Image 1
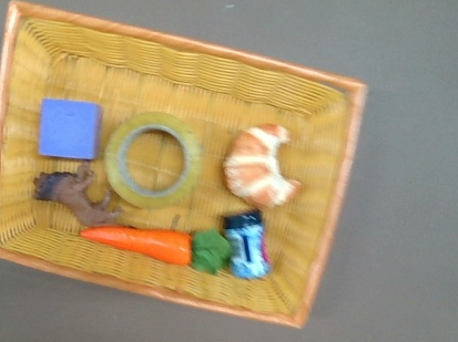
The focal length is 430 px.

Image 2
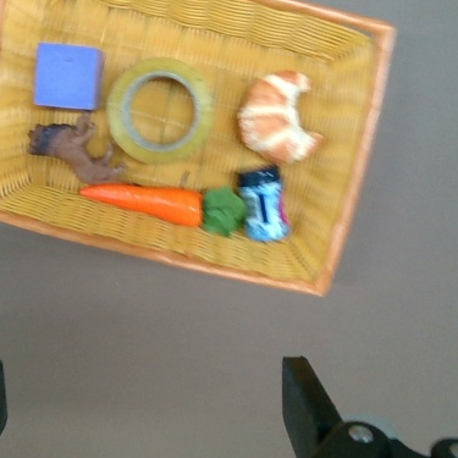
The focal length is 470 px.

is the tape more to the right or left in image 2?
left
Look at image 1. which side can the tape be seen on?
left
